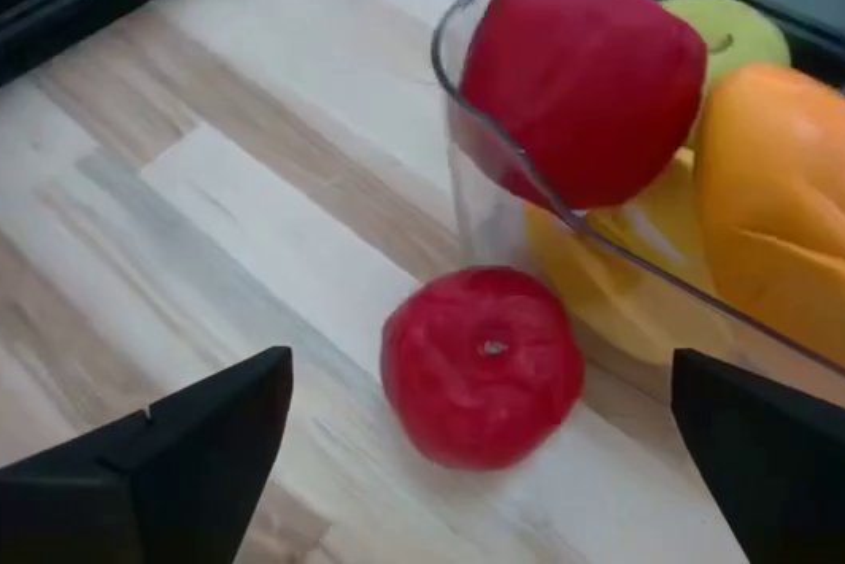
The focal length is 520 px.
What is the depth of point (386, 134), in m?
0.261
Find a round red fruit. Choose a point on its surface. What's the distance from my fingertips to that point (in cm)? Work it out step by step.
Where the fingertips would meet: at (484, 369), depth ≈ 10.9 cm
Round red fruit: at (482, 366), depth ≈ 15.1 cm
Ahead = object depth − fingertip depth = 15.1 − 10.9 = 4.2 cm
Right of the fingertips ≈ 0.3 cm
Down from the fingertips ≈ 0.6 cm
Straight-line distance = √(ahead² + right² + down²) = √(4.2² + 0.3² + 0.6²) = 4.3 cm
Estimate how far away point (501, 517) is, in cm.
18.0
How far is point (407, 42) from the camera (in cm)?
29.2
